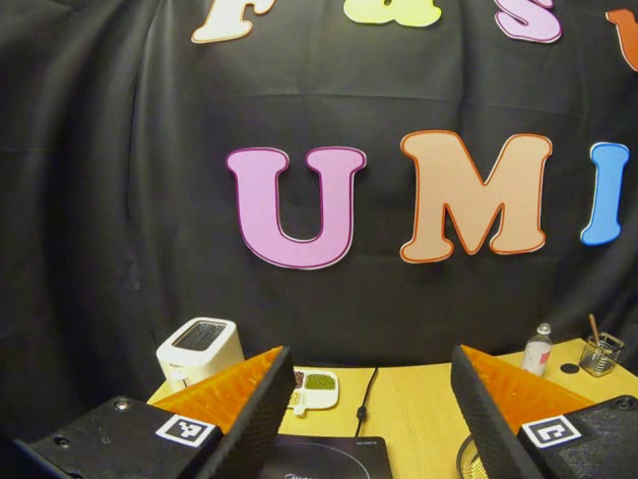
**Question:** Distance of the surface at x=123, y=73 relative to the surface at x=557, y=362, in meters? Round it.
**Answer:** 1.36 m

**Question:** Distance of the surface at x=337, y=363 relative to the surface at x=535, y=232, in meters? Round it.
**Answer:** 0.58 m

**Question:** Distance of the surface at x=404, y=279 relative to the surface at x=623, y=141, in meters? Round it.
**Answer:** 0.67 m

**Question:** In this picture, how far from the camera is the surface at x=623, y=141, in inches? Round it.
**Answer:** 19 in

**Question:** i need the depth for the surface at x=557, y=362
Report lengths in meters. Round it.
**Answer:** 0.58 m

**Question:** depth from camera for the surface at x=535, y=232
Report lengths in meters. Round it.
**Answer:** 0.58 m

